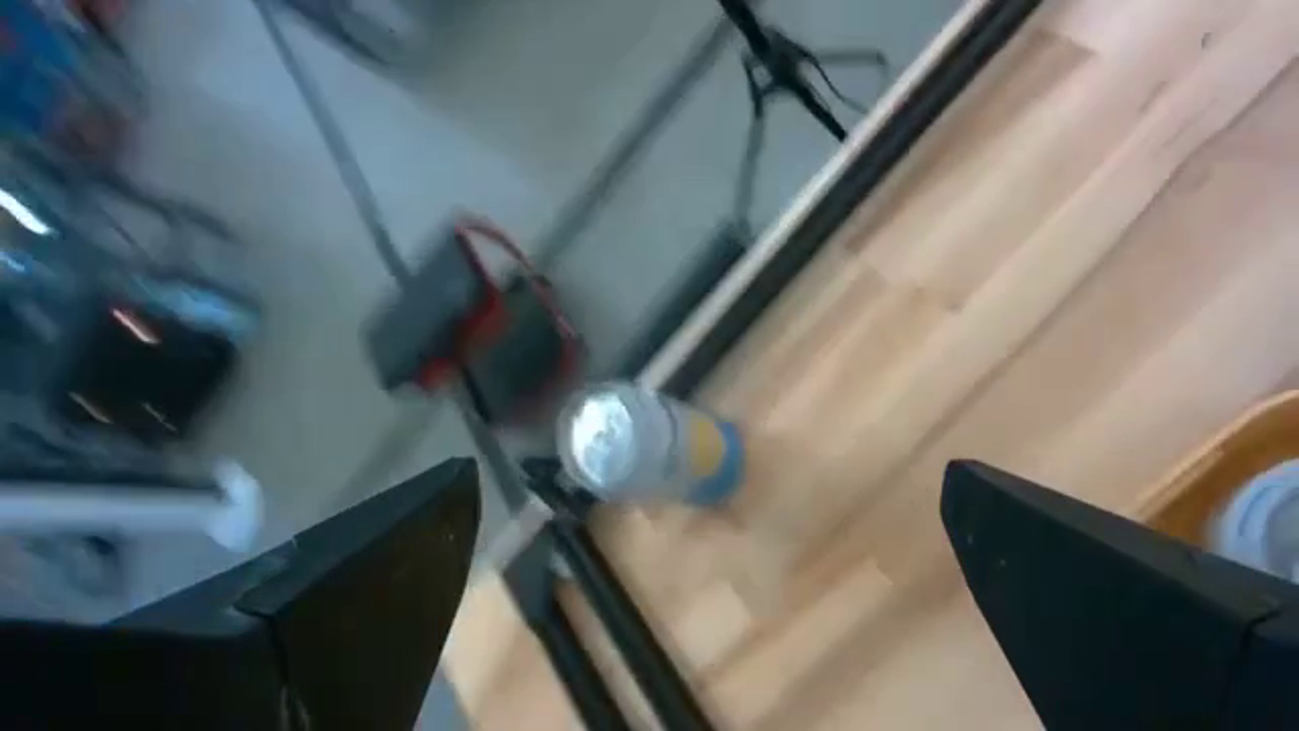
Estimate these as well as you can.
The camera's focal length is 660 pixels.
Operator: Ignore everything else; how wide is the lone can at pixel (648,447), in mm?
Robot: 64 mm.
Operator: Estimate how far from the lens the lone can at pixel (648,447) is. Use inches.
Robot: 13.8 in.
